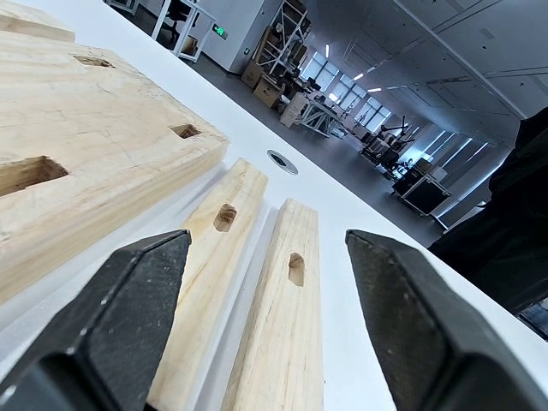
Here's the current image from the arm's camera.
the surface at (533, 168) depth estimate - 836 mm
camera-nearest of the surface at (193, 314) and the surface at (276, 271) - the surface at (193, 314)
the surface at (179, 348) range from camera - 90 mm
the surface at (82, 207) observed depth - 99 mm
the surface at (52, 155) distance to camera - 108 mm
the surface at (59, 169) depth value - 107 mm
